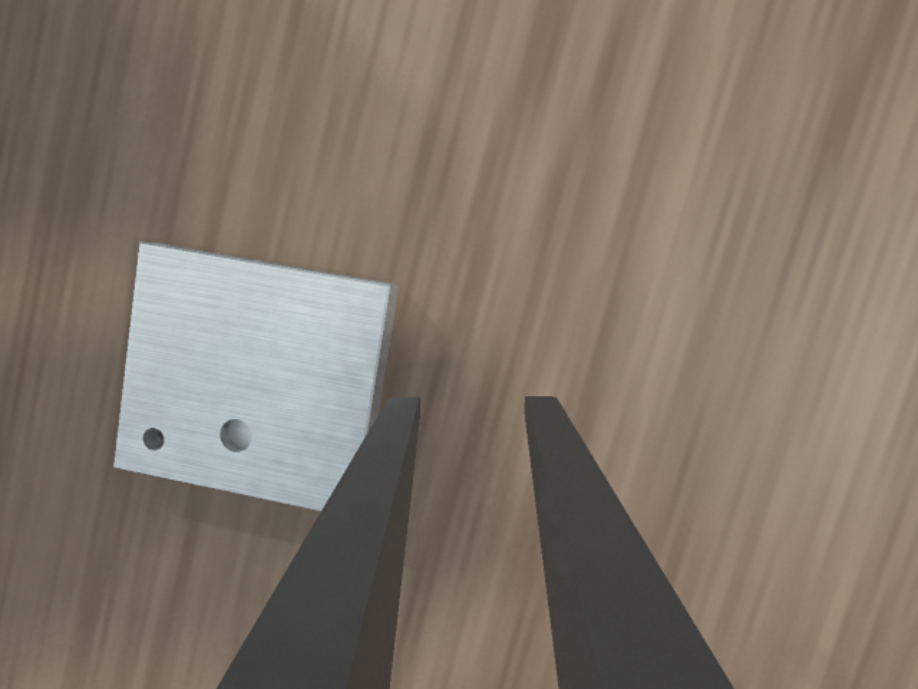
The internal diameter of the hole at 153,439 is 6 mm.
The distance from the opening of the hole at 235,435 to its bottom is 5 mm.
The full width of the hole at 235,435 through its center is 8 mm.
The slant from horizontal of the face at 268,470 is 0°.
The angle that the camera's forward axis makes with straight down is 9°.
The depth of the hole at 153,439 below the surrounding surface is 7 mm.
